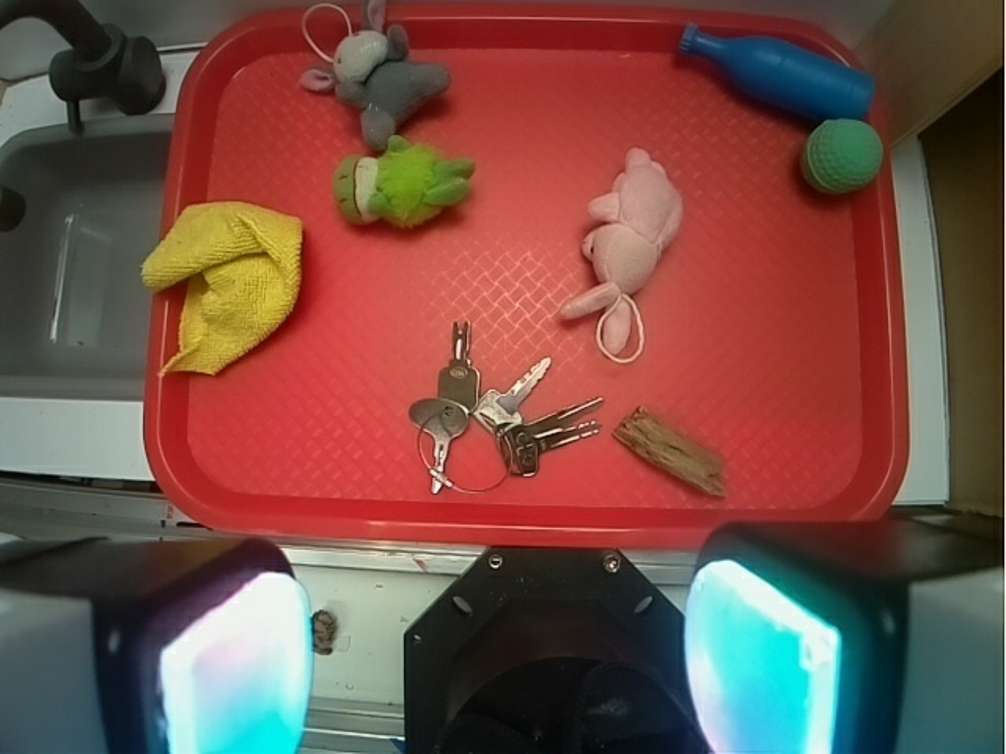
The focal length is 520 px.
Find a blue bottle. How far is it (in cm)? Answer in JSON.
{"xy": [778, 69], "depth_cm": 27.4}
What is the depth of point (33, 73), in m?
0.330
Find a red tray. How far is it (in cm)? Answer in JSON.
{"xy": [236, 487], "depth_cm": 29.5}
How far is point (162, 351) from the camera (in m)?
0.285
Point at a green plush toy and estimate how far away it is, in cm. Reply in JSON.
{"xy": [400, 181], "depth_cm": 27.2}
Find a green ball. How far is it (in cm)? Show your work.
Location: (841, 154)
Edge pixels: (802, 157), (882, 157)
Size in the image = 882 - 802 = 80 px
True size: about 4.1 cm
Depth = focal length * true size / size in the image = 520 * 4.1 / 80 = 26.6 cm
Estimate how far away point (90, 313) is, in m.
0.312
